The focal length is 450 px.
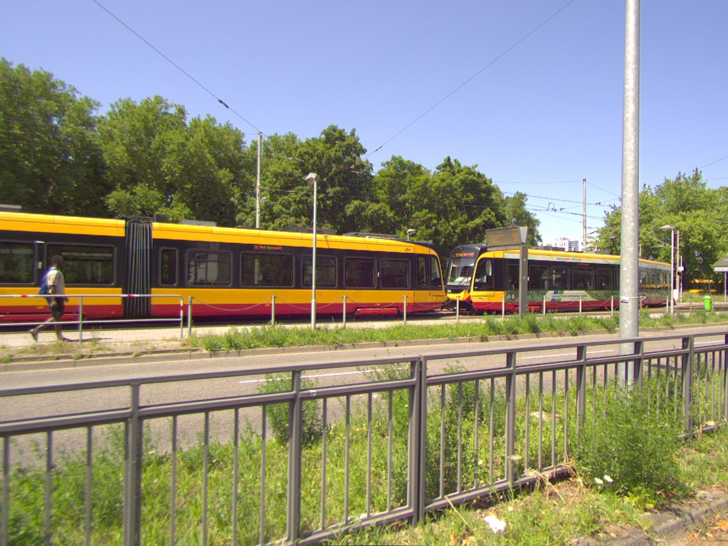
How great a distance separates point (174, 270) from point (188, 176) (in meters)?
41.1

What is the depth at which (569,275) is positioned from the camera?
81.2 ft

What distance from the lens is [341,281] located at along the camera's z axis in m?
18.2

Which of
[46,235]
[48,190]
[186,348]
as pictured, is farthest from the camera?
[48,190]

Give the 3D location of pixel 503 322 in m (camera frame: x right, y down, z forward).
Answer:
(4.34, 1.48, 13.77)

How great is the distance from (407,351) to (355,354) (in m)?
1.28

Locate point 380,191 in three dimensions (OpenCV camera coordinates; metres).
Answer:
(1.80, -8.31, 47.48)

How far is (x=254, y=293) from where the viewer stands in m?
16.5

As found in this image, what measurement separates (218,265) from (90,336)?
28.3 feet

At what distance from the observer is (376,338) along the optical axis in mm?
11584

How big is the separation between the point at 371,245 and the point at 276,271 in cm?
423

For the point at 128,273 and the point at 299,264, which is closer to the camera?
the point at 128,273

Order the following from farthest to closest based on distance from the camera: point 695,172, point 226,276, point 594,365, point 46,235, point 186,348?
point 695,172
point 226,276
point 46,235
point 186,348
point 594,365

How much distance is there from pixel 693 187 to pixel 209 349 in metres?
86.5

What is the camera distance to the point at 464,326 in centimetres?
1325

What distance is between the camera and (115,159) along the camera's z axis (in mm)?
51125

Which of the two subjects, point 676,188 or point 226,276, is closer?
point 226,276

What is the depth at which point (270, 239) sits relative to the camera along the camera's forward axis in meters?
16.9

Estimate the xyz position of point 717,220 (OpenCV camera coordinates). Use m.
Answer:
(59.79, -8.45, 74.47)

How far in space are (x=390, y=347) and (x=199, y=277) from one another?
10432mm

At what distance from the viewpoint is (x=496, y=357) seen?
9118 millimetres

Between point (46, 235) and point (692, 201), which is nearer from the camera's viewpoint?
point (46, 235)

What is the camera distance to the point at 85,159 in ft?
175
